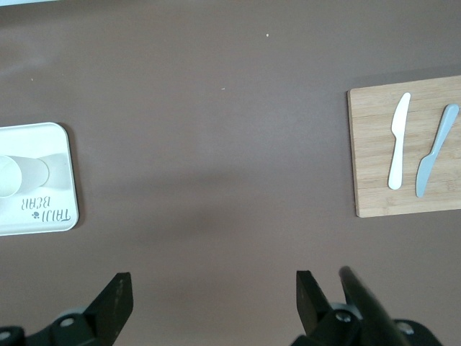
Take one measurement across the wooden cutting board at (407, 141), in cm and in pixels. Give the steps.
Actual size ≈ 23.5 cm
Opposite edges: (403, 83), (413, 212)
Apparent size = √((413 − 403)² + (212 − 83)²) = 129 px
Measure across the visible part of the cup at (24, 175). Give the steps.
Actual size ≈ 6.3 cm
Opposite edges: (24, 157), (24, 191)
Apparent size = 191 − 157 = 34 px
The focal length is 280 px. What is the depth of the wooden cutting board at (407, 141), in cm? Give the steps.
Distance = focal length × actual size / apparent size = 280 × 23.5 / 129 = 51.0 cm
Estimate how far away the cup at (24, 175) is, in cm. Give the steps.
Distance = focal length × actual size / apparent size = 280 × 6.3 / 34 = 51.9 cm
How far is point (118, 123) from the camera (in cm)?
54.8
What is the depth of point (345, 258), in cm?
54.0
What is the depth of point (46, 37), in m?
0.54
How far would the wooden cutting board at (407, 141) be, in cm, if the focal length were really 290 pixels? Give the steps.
Distance = focal length × actual size / apparent size = 290 × 23.5 / 129 = 52.8 cm
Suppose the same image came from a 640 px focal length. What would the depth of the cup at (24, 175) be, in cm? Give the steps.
Distance = focal length × actual size / apparent size = 640 × 6.3 / 34 = 118.6 cm
